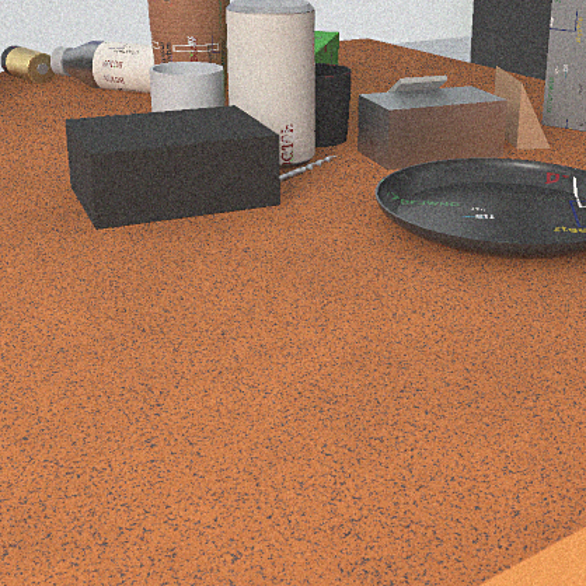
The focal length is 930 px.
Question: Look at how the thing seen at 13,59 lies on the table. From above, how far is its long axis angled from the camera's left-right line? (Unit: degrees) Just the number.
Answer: 49

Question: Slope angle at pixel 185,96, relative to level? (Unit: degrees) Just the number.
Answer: 89

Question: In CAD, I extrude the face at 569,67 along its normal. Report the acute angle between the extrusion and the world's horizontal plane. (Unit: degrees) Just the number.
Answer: 0

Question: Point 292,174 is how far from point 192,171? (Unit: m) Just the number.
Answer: 0.107

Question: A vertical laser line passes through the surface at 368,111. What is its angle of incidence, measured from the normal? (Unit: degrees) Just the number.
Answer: 90

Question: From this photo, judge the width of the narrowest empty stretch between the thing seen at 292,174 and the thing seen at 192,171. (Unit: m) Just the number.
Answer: 0.014

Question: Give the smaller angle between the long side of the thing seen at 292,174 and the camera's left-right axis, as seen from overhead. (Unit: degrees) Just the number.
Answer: 53

